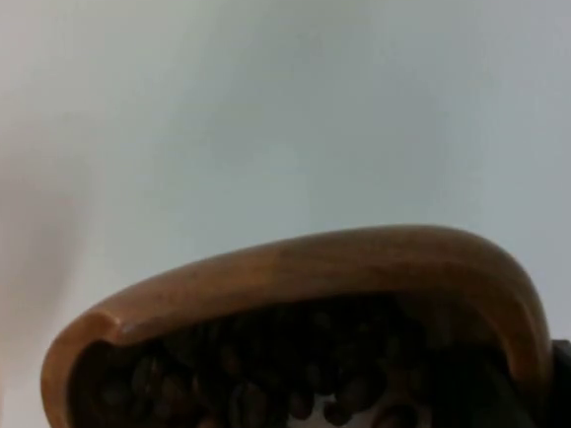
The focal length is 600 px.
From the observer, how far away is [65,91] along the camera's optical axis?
39.3 centimetres

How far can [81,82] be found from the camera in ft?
1.293

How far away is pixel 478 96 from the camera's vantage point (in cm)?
40.5

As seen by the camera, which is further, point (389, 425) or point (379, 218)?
point (379, 218)

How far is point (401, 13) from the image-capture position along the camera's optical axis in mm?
407

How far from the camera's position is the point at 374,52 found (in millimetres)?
404

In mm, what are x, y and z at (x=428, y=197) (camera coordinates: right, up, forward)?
(94, 11, 399)

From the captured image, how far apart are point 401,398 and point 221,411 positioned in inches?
1.47

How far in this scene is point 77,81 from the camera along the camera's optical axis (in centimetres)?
39.4

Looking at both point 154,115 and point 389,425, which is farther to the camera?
point 154,115

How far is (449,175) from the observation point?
0.401 m

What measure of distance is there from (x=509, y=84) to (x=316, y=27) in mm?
134

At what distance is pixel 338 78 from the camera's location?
402mm

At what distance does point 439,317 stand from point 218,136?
0.297 m

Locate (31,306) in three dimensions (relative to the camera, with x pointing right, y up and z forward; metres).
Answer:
(-0.162, -0.059, 0.382)

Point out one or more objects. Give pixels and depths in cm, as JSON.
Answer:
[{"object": "brown wooden cup", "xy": [297, 345], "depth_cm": 12.4}]

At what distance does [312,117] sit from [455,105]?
95 mm
